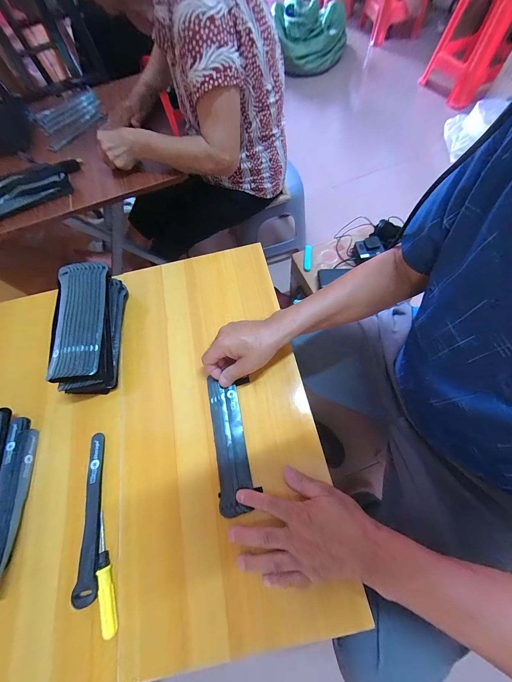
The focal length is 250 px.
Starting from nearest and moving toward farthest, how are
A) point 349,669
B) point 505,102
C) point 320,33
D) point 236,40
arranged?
point 349,669 < point 236,40 < point 505,102 < point 320,33

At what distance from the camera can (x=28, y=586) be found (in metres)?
0.315

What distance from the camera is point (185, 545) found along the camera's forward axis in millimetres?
337

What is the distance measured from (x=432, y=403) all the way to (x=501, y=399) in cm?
9.9

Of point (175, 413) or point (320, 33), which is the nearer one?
point (175, 413)

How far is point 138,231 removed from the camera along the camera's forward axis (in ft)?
2.538

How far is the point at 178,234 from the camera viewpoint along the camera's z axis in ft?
2.705

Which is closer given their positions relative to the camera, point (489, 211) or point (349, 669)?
point (489, 211)

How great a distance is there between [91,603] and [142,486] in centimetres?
12.9

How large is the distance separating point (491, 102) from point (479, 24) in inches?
31.02

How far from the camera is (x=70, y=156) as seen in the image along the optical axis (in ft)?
2.152

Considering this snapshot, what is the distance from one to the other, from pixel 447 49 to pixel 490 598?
8.218 ft

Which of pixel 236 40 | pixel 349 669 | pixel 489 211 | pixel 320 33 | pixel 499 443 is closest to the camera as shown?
pixel 489 211

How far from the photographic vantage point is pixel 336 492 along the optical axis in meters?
0.312

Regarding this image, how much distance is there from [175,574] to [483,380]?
0.435 m

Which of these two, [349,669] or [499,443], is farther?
[349,669]

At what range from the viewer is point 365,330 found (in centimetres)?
55.2

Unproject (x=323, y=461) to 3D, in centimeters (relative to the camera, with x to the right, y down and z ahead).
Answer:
(9.8, 17.6, 35.8)

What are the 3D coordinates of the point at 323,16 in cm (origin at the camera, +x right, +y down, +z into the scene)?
(45.9, -221.6, 168.3)

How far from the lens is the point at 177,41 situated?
450 millimetres

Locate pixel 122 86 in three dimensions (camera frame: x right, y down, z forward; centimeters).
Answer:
(-38.7, -73.8, 71.5)

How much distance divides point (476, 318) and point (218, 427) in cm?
34.8

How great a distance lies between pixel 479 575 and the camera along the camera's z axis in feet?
0.795
